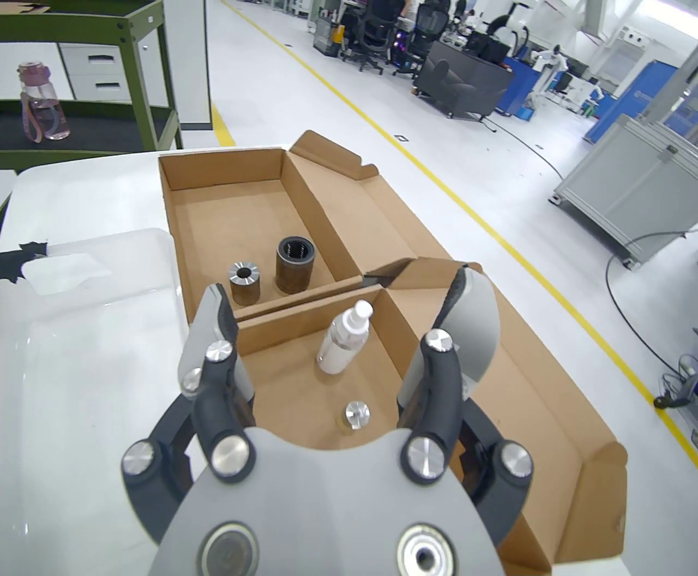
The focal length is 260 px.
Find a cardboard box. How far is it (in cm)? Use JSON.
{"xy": [231, 204], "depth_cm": 46.7}
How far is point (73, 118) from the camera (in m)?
0.815
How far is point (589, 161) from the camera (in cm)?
204.8
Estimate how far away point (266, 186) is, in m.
0.516
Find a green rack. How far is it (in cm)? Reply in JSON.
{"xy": [102, 129], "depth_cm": 81.3}
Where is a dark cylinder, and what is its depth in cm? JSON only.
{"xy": [294, 252], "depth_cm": 36.8}
